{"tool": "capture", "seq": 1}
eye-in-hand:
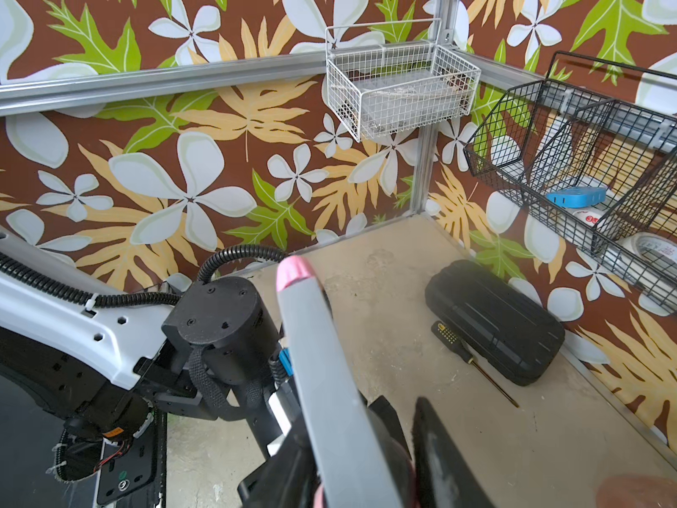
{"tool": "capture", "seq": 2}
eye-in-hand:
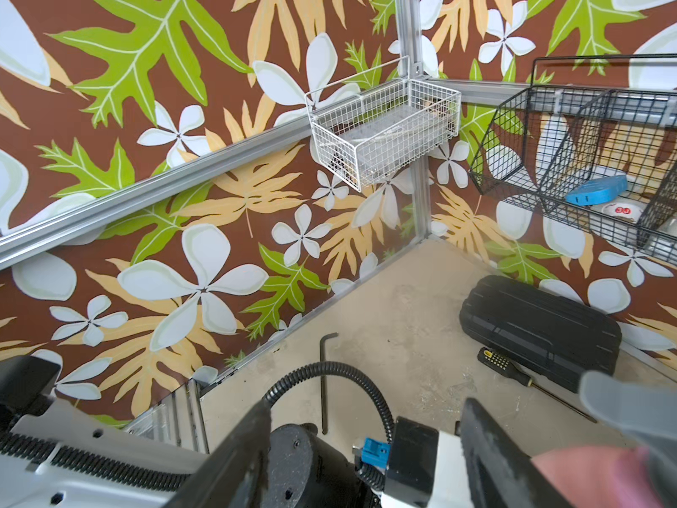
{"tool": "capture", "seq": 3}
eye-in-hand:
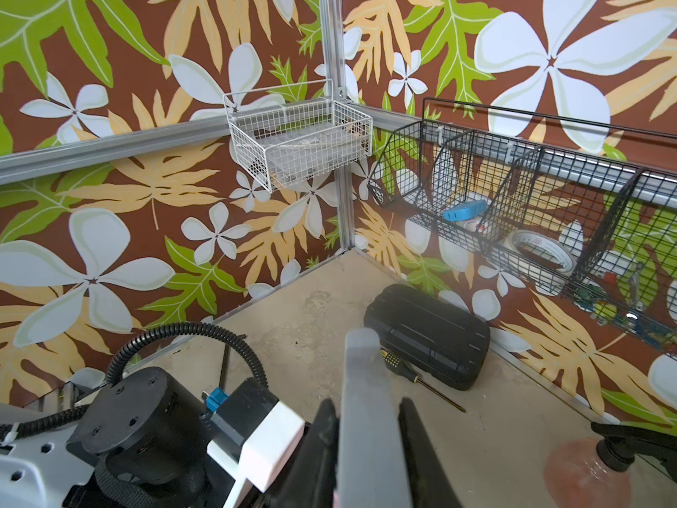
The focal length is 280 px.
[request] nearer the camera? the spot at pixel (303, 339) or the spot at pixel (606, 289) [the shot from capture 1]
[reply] The spot at pixel (303, 339)
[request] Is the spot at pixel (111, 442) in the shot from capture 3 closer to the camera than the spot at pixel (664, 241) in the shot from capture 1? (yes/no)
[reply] Yes
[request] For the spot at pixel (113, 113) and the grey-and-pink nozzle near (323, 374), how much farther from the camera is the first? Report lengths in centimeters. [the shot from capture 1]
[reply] 43.0 centimeters
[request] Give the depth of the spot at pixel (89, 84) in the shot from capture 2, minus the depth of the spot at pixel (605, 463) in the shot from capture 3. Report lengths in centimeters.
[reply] 9.1 centimeters
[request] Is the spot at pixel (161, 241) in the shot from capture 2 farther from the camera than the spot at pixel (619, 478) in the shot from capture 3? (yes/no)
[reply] Yes
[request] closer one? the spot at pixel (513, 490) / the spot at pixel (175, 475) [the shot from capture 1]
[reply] The spot at pixel (513, 490)
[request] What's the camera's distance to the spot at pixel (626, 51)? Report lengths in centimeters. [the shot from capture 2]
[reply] 33.3 centimeters
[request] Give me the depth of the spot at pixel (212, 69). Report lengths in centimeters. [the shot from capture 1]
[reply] 49.8 centimeters
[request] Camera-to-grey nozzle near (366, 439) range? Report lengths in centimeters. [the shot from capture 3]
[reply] 7.1 centimeters
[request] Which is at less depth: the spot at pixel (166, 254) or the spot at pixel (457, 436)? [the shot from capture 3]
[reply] The spot at pixel (457, 436)
